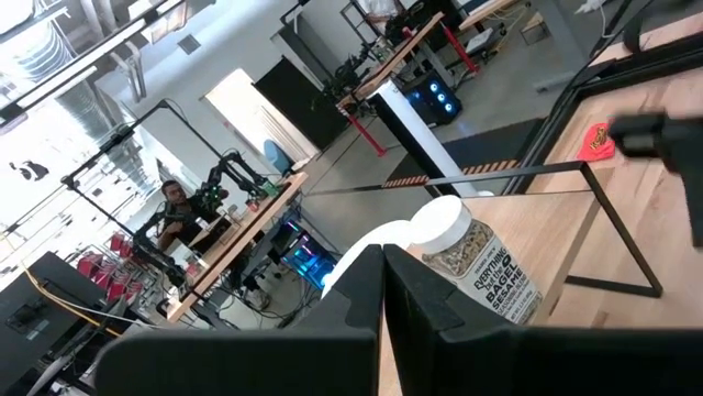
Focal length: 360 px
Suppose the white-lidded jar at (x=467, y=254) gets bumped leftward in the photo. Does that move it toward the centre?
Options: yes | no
yes
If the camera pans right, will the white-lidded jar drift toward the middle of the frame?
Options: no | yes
yes
